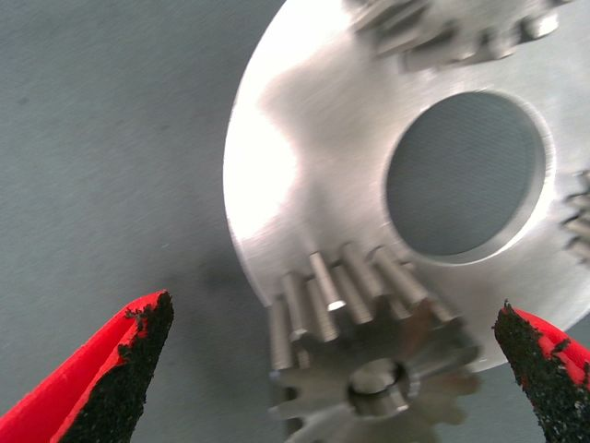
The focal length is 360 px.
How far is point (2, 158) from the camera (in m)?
0.096
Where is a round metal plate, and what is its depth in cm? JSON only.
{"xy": [324, 110], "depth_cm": 9.4}
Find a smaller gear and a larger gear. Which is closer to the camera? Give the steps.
Smaller gear: at (435, 32), depth ≈ 6.8 cm
Larger gear: at (370, 368), depth ≈ 9.0 cm
Depths: 6.8 < 9.0
Closer: smaller gear
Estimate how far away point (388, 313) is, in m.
0.078
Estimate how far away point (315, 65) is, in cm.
9.0
